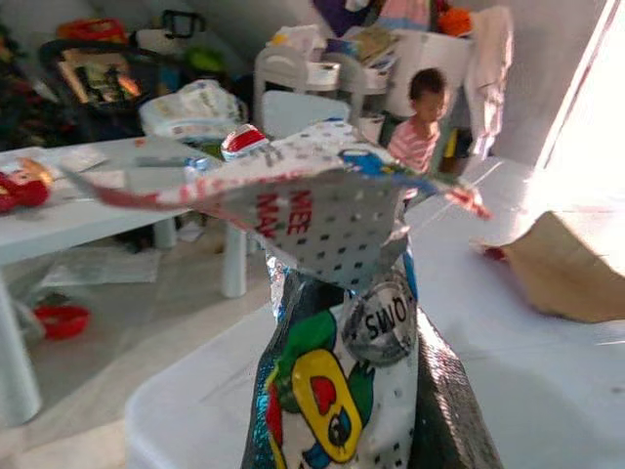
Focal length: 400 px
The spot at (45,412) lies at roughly 38 in from the camera.
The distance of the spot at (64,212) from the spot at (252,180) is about 40 in.
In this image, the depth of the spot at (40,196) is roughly 35 in.
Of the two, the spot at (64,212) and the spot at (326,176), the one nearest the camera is the spot at (326,176).
